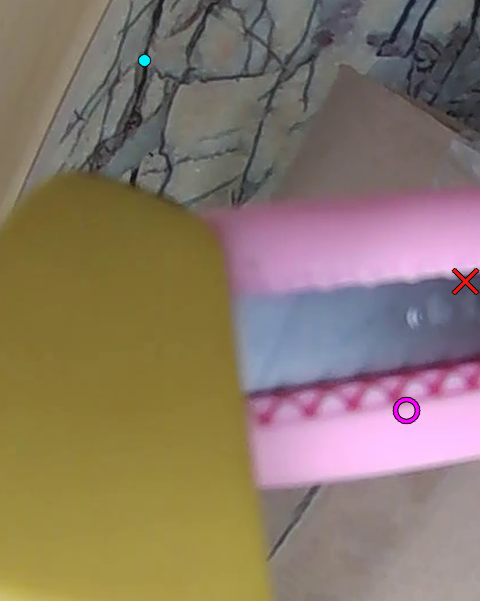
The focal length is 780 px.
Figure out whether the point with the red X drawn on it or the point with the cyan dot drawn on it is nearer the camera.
point with the red X drawn on it
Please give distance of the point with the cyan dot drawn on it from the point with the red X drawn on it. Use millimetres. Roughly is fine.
447
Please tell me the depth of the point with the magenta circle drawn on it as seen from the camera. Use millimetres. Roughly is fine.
70
